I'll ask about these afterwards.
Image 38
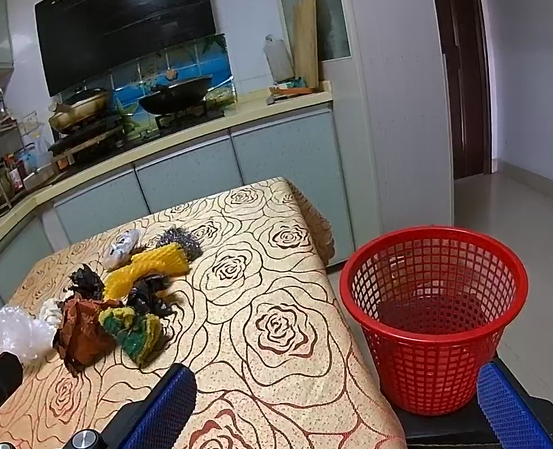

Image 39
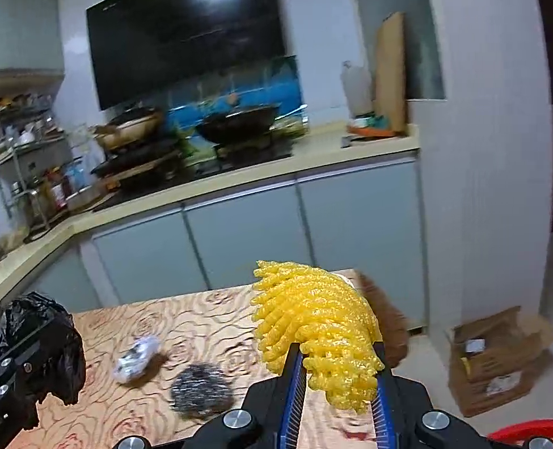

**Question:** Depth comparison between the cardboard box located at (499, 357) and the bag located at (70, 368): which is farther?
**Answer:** the cardboard box

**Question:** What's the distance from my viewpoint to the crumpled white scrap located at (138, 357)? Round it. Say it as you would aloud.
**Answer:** forty-one centimetres

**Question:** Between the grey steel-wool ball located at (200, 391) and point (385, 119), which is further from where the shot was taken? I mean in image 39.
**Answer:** point (385, 119)

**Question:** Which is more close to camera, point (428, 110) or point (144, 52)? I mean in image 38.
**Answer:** point (428, 110)

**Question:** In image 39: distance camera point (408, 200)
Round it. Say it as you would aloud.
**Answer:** one hundred seven centimetres

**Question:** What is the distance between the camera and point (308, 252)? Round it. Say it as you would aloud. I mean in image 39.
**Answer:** one hundred thirteen centimetres

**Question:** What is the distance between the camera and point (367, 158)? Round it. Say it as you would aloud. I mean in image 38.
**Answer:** one hundred ten centimetres

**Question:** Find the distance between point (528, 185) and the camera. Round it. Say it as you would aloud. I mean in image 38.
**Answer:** one hundred eighty-nine centimetres

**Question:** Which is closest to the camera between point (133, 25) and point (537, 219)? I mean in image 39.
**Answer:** point (537, 219)

